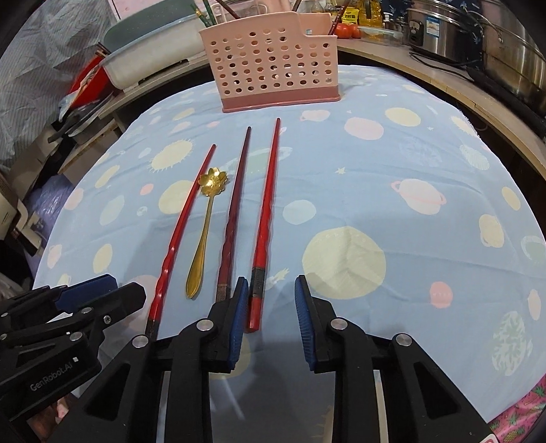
I'm wondering how far the red chopstick at (181,226) is from the dark maroon chopstick at (233,212).
1) 4.1 inches
2) 1.9 inches
=> 2
What is the distance between the camera and the pink perforated utensil holder at (271,70)?
1) 4.7 inches
2) 2.2 inches
3) 10.0 inches
=> 3
Looking at this photo, is the red chopstick at (181,226) or point (268,155) farther from where the picture was taken?
1) point (268,155)
2) the red chopstick at (181,226)
=> 1
Which is closer: point (264,414), the gold flower-bowl spoon at (204,226)?
1) point (264,414)
2) the gold flower-bowl spoon at (204,226)
=> 1
Seen from the camera, which is farther off, point (373,278) or point (211,198)?
1) point (211,198)
2) point (373,278)
=> 1
The dark maroon chopstick at (233,212) is how far from the camera?
1) 10.0 inches
2) 4.5 inches
3) 14.8 inches
4) 6.7 inches
=> 4
